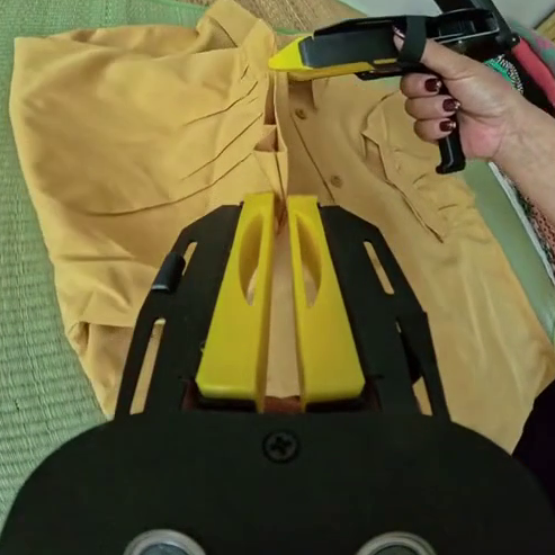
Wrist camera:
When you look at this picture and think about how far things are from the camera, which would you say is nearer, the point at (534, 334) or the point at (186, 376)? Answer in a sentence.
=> Between the point at (534, 334) and the point at (186, 376), the one more in the foreground is the point at (186, 376).
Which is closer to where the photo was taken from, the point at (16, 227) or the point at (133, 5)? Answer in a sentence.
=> Of the point at (16, 227) and the point at (133, 5), the lower depth value goes to the point at (16, 227).
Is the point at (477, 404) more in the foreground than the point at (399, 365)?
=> No
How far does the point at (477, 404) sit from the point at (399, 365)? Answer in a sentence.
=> The point at (399, 365) and the point at (477, 404) are 0.375 metres apart.
